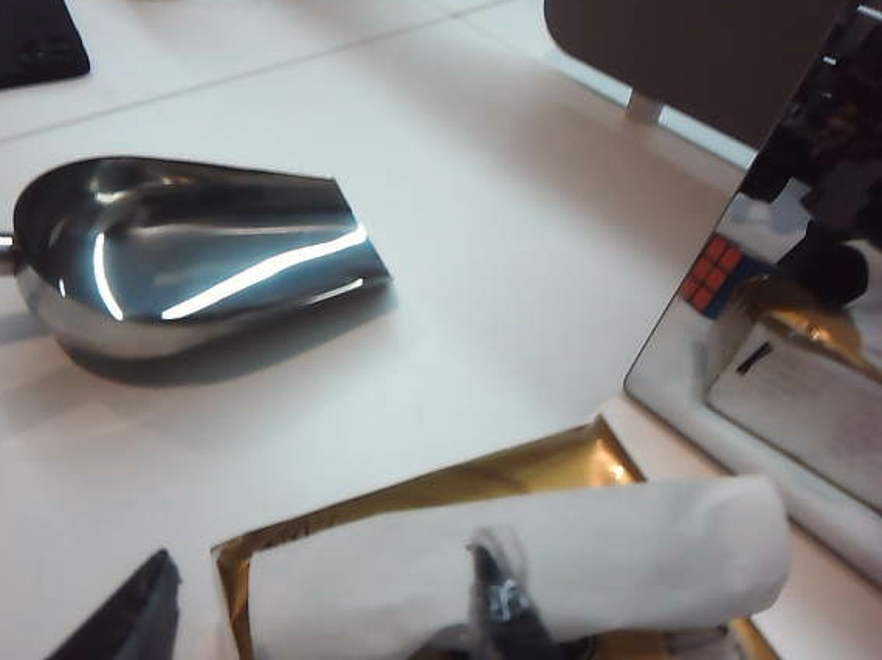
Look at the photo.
Suppose someone nudged the tissue farther from the gripper. In the camera's view, would it shift left or right? -> Right
If I slice the image with a vertical cut through the gripper, which piece, left or right, would not contain the tissue? -> Left
